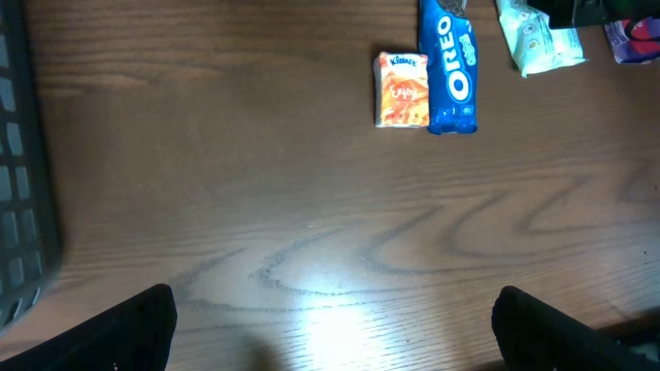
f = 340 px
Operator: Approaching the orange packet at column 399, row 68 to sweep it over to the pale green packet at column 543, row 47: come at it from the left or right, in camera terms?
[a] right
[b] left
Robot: b
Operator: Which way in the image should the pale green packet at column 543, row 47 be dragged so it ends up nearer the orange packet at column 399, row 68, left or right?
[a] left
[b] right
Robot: a
